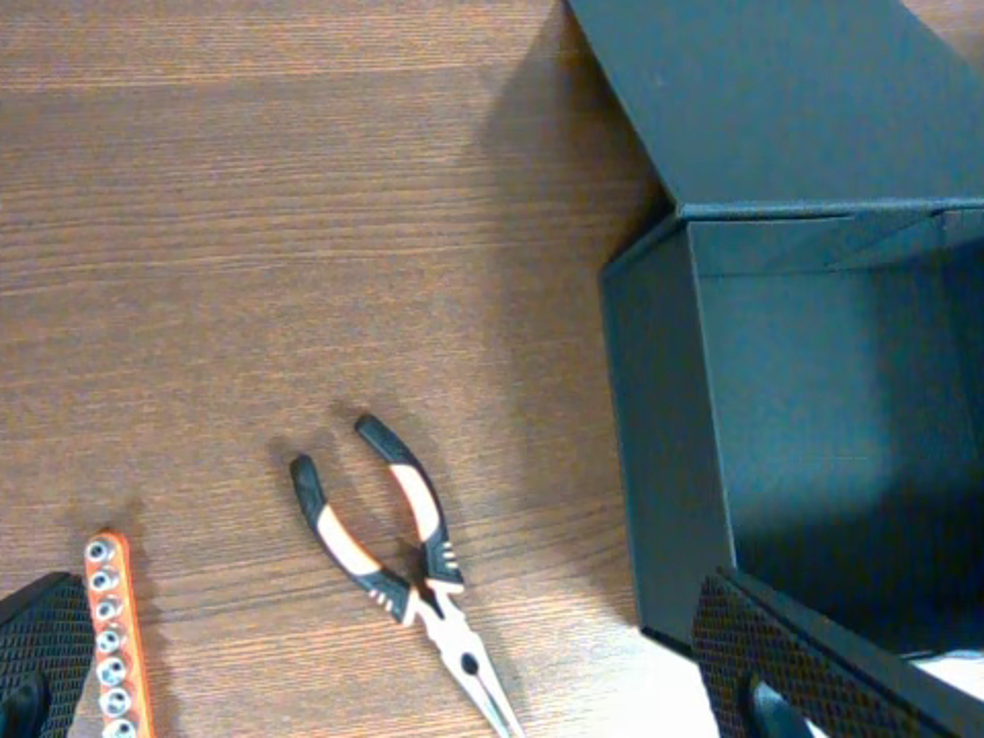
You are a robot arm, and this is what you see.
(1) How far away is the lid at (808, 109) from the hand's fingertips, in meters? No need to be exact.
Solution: 0.33 m.
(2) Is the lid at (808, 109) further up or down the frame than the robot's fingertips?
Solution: Up.
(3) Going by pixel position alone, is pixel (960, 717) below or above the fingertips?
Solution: Below.
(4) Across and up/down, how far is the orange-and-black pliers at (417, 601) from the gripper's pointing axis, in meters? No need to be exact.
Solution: 0.01 m to the right, 0.15 m down.
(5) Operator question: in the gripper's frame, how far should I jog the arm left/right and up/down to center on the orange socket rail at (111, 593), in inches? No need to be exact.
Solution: 5 in to the left, 6 in down.
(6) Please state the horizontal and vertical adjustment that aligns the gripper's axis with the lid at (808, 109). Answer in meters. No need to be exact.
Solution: 0.20 m to the right, 0.05 m up.
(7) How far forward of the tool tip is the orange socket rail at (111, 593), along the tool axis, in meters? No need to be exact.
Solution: 0.15 m.
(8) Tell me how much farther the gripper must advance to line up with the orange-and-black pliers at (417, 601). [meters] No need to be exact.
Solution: 0.15 m.
